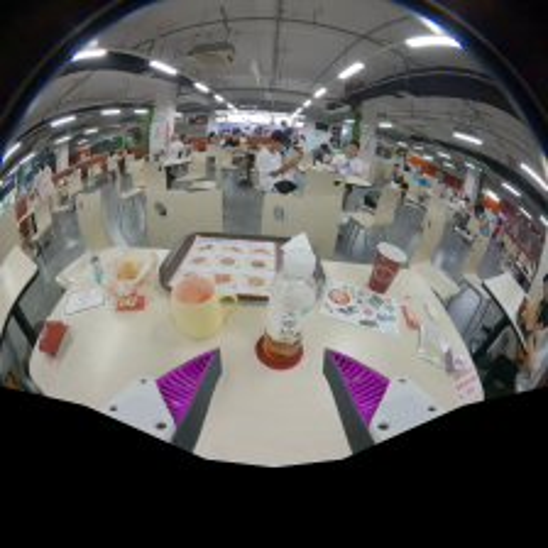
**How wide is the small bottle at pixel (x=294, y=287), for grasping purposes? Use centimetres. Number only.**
5.7

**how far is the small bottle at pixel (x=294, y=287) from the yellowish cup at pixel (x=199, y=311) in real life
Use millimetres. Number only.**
175

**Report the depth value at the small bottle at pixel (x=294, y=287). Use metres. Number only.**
0.279

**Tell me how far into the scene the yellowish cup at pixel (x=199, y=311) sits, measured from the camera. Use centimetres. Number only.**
34.7

